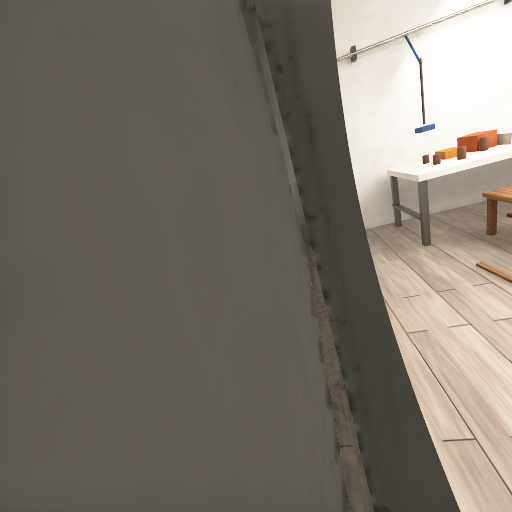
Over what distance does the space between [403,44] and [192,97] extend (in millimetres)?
4197

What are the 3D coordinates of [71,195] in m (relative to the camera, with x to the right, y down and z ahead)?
(-0.082, -0.027, 0.111)

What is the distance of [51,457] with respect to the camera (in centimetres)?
8.2

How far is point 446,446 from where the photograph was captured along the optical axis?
46.61 inches

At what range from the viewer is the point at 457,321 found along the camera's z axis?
1.831m

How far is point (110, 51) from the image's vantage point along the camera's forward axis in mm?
163

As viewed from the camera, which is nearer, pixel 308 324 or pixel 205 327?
pixel 205 327

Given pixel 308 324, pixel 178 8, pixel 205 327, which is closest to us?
pixel 205 327

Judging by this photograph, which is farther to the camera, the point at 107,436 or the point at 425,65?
the point at 425,65

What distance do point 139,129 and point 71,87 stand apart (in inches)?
2.03

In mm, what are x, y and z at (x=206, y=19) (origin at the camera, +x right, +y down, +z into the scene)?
(-97, -464, 491)

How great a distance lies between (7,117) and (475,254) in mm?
3355

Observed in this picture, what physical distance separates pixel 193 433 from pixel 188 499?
0.030 metres

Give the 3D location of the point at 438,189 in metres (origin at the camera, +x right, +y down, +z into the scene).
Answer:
(2.692, -0.981, 3.691)

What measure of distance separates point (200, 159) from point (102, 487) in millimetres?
269

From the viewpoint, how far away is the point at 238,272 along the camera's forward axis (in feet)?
1.051

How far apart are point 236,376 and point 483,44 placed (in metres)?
4.760

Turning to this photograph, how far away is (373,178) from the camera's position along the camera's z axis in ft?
12.276

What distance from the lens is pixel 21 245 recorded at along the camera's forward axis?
0.286 ft

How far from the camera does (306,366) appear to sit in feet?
2.515

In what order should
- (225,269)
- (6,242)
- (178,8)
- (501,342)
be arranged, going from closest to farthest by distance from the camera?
(6,242) < (225,269) < (178,8) < (501,342)

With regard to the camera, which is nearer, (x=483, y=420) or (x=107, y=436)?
(x=107, y=436)

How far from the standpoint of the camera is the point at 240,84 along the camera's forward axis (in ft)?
2.530
